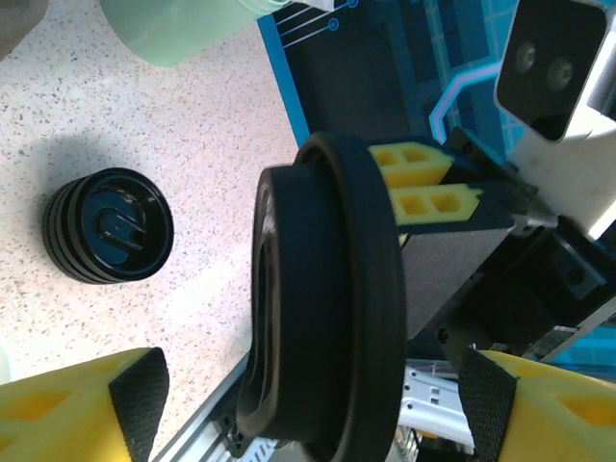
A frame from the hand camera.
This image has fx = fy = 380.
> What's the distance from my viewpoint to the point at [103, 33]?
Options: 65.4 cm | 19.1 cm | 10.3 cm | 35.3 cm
35.3 cm
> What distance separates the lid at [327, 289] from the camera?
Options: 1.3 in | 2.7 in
2.7 in
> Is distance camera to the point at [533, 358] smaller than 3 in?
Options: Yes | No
No
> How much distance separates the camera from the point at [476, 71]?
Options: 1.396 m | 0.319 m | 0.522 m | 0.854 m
0.522 m
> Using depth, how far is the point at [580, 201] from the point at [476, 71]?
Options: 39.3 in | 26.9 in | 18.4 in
18.4 in
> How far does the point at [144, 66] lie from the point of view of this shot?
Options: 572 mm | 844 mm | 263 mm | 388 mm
388 mm
